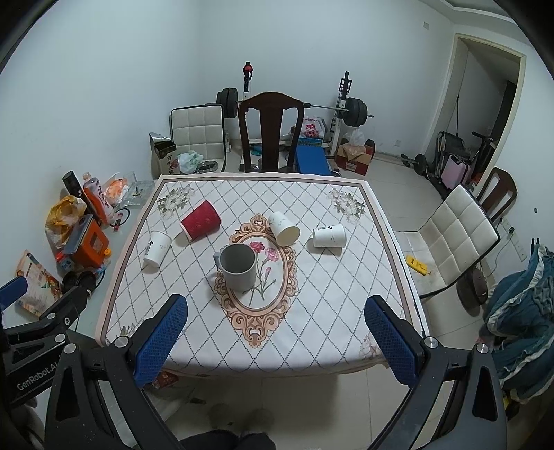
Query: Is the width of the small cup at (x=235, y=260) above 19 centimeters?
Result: No.
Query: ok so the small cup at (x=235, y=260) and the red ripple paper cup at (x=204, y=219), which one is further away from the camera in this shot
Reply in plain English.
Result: Probably the red ripple paper cup.
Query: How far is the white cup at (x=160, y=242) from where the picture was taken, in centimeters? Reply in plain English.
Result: The camera is 53.9 centimeters from the white cup at (x=160, y=242).
